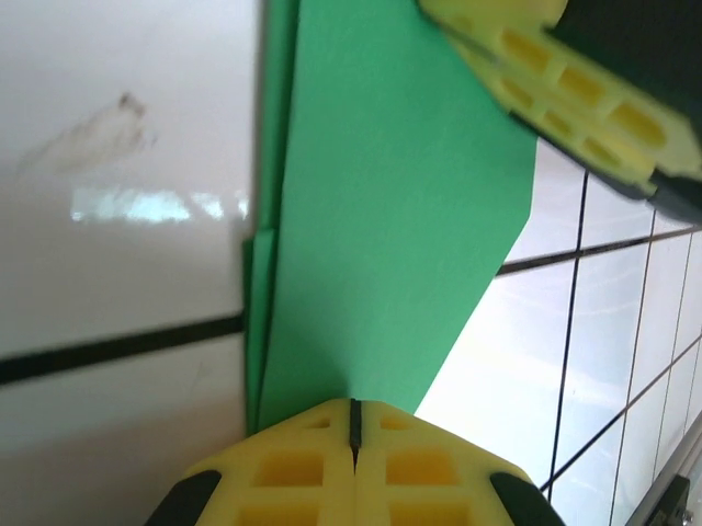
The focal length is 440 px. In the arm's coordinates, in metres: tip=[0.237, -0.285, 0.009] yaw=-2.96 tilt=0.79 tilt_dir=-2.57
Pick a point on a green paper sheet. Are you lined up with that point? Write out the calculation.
Green paper sheet: at (410, 170)
Going straight down, the gripper lands at: (343, 416)
Offset right in the picture ≈ 0.018 m
Offset up in the picture ≈ 0.054 m
Picture right, in the arm's axes = (cos(yaw), sin(yaw)) = (cos(-2.96), sin(-2.96)) = (-0.984, -0.181)
Picture up, in the arm's axes = (-sin(yaw), cos(yaw)) = (0.181, -0.984)
Move = offset right * picture right + offset up * picture up = 0.018 * (-0.984, -0.181) + 0.054 * (0.181, -0.984) = (-0.008, -0.056) m
Target = tip + move = (0.237, -0.285) + (-0.008, -0.056) = (0.229, -0.341) m
Length of the move = sqrt((-0.008)^2 + (-0.056)^2) = 0.057 m
Lined up (within 0.02 m)? 0.057 >= 0.02, so no
